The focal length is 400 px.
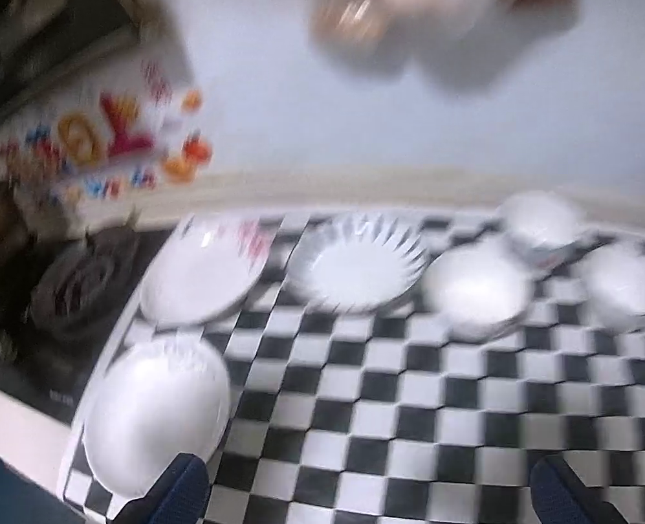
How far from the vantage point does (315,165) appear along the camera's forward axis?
2.122 feet

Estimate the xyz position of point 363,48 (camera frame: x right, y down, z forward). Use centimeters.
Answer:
(4.1, -26.6, 43.9)

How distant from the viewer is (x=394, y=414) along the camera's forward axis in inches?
14.96

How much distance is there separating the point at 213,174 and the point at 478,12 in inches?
20.66

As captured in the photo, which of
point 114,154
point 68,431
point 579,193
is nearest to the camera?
point 68,431

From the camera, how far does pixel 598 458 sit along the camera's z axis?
288mm

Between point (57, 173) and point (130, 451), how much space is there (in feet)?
2.344

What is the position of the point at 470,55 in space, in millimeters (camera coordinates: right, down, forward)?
(177, -278, 443)

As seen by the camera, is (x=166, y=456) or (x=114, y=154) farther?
(x=114, y=154)

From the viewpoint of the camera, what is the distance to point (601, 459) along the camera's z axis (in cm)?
28.6

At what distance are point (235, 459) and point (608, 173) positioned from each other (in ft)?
2.095

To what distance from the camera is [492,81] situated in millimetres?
458

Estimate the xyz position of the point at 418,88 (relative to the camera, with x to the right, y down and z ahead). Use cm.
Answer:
(12.2, -24.4, 50.4)

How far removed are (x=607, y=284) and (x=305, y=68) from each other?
486 mm

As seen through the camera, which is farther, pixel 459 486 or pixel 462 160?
pixel 462 160

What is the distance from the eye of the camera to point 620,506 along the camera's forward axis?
0.244m

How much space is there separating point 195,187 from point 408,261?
44.0cm

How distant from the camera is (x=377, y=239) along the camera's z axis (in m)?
0.578

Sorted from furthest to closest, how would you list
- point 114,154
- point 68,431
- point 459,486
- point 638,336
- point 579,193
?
1. point 114,154
2. point 579,193
3. point 68,431
4. point 638,336
5. point 459,486

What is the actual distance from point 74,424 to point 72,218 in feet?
2.046

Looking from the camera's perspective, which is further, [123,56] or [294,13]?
[123,56]

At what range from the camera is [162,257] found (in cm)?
64.3

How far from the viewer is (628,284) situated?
37.7 centimetres
